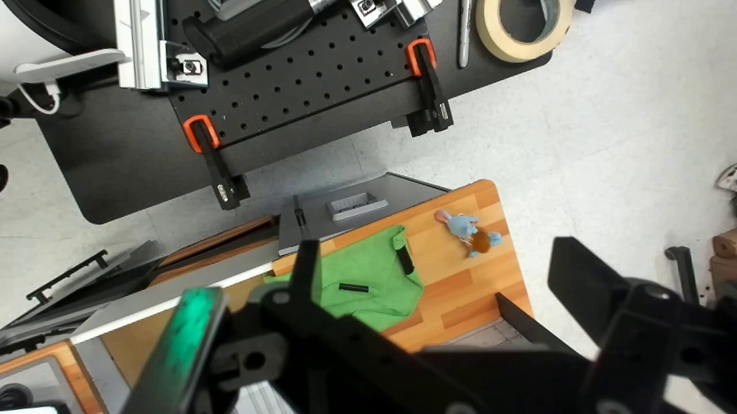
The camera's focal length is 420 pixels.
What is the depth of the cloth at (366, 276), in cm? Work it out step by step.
True size ≈ 14.7 cm
Edges: (352, 244), (388, 326)
Size in the image = √((388 − 352)² + (326 − 244)²) = 90 px
Distance from the camera = focal length × true size / size in the image = 420 × 14.7 / 90 = 68.6 cm
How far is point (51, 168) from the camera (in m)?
1.134
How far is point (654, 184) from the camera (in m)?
1.409
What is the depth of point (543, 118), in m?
1.311
